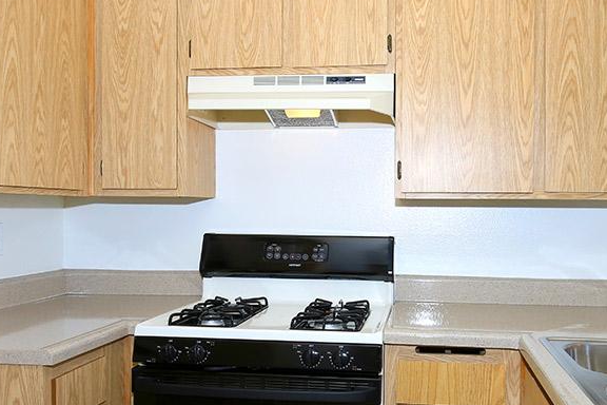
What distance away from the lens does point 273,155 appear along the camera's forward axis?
258 centimetres

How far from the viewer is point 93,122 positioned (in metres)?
2.39

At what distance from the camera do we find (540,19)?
2081mm

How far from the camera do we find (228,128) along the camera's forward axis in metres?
2.59

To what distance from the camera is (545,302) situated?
2.30 metres

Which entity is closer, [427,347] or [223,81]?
[427,347]

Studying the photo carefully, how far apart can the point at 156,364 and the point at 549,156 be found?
145cm

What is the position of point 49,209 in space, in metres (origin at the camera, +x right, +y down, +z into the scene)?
(-1.04, 0.04, 2.68)

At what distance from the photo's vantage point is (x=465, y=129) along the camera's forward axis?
2.11 meters

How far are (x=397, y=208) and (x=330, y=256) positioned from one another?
338 mm

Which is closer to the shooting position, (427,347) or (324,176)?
(427,347)

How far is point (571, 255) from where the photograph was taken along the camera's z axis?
233 cm

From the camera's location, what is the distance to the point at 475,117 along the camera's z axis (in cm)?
210

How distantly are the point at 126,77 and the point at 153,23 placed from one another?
0.22 metres

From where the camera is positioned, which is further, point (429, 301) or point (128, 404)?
point (429, 301)

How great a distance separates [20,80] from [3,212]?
615 millimetres

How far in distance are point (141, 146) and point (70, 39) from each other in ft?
1.38

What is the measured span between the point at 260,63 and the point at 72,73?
655 mm

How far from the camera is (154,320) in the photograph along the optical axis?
6.71 ft

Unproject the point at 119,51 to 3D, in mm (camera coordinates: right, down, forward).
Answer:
(-655, -539, 2379)

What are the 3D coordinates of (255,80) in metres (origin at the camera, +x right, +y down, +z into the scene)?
(-0.16, -0.42, 2.22)
